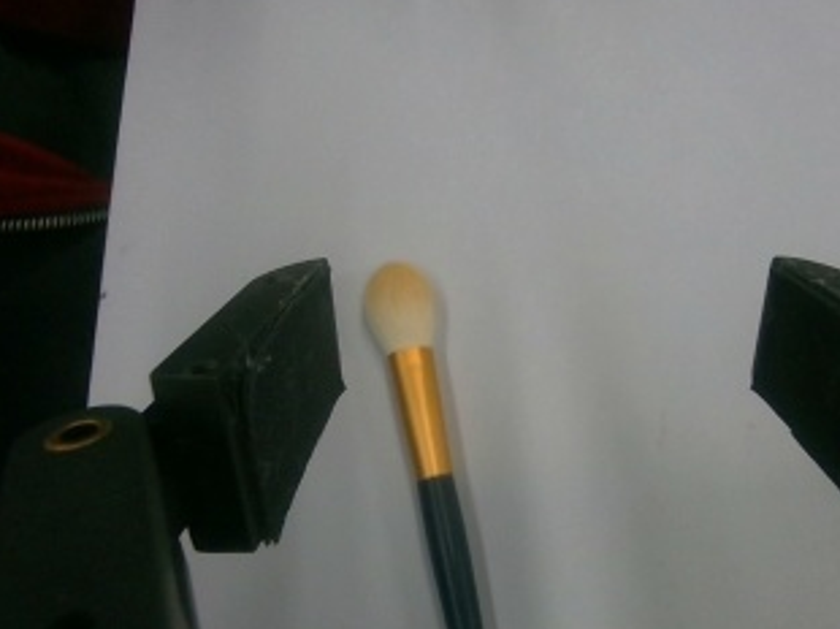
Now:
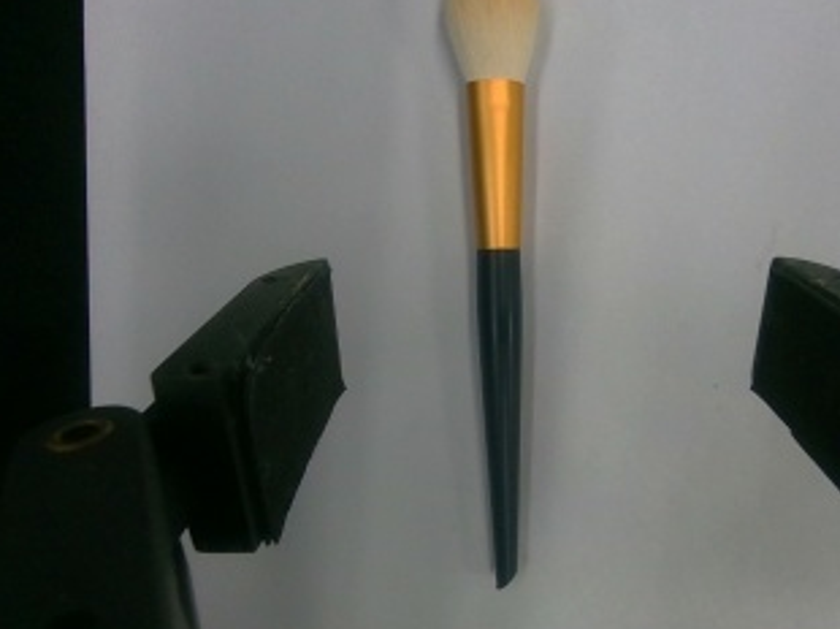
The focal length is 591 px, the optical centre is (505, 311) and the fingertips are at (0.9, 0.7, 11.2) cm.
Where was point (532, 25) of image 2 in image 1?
[429, 307]
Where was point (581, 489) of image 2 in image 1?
out of view
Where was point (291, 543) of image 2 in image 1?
out of view
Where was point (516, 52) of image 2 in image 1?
[420, 326]
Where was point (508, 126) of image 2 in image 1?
[424, 379]
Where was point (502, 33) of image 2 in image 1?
[408, 315]
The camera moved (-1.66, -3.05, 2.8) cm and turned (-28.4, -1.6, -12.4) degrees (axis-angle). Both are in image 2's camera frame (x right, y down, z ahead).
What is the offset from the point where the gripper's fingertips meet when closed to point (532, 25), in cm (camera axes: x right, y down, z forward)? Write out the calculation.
In image 1: (429, 307)
Lens distortion: small
With the camera's turn undone = (429, 307) rotated by (28.4, 1.6, 12.4) degrees = (474, -29)
Parallax in x = 474 - 532 = -58 px
Pixels from centre = 474 - 505 = -31 px
Depth = (focal length * move right - pixels from centre * move ahead) / parallax = (591 * (-1.66) - (-31) * 2.8) / (-58) = (-981.06 - (-86.8)) / (-58) = -894.26 / (-58) = 15.4 cm
Right of the camera = (x - centre x) * depth / focal length = (532 - 505) * 15.4 / 591 = 0.7 cm
Down from the camera = (y - centre y) * depth / focal length = (25 - 311) * 15.4 / 591 = -7.5 cm
From the fingertips = (right, down, depth) - fingertips = (0.7, -7.5, 15.4) - (0.9, 0.7, 11.2) = (-0.2, -8.2, 4.2) cm
Between the fingers? no
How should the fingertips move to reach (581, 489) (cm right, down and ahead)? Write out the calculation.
In image 1: out of view, so can't triangulate
Depth ≈ 18.4 cm
Right of the camera = (x - centre x) * depth / focal length = (581 - 505) * 18.4 / 591 = 2.4 cm
Down from the camera = (y - centre y) * depth / focal length = (489 - 311) * 18.4 / 591 = 5.5 cm
From the fingertips = (right, down, depth) - fingertips = (2.4, 5.5, 18.4) - (0.9, 0.7, 11.2) = (1.5, 4.8, 7.2) cm
Between the fingers? no
